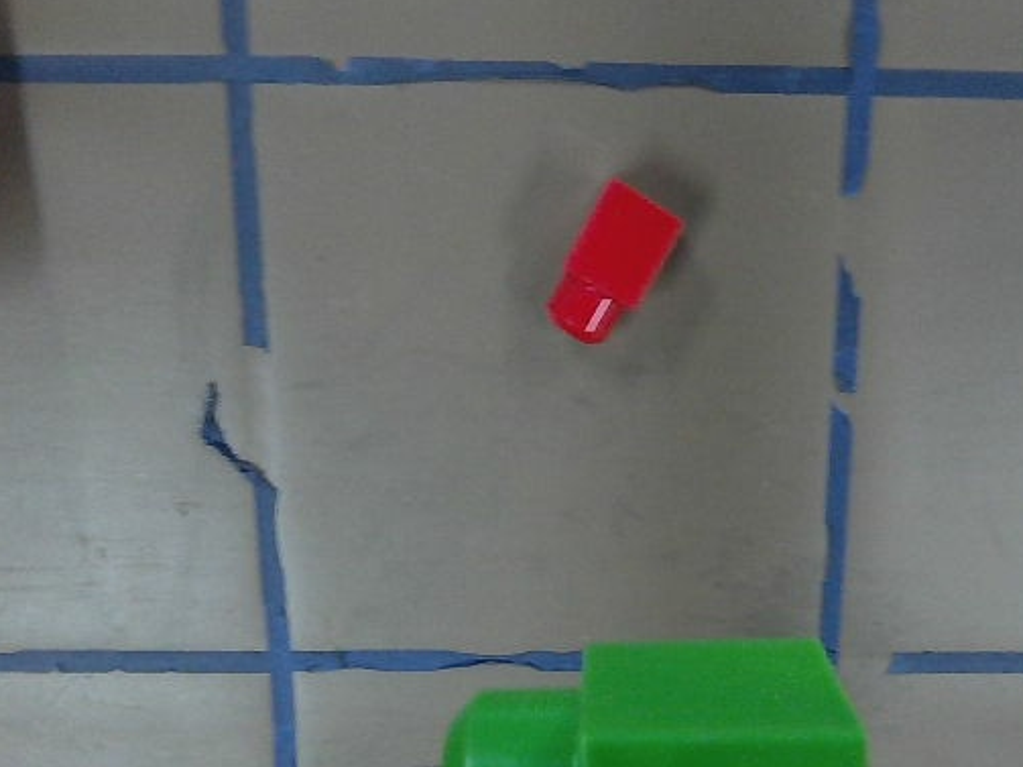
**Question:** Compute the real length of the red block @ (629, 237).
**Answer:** 2.3 in, roughly.

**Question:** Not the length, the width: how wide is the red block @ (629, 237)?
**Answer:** About 1.3 in.

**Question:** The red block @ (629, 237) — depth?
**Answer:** 13.8 in or so.

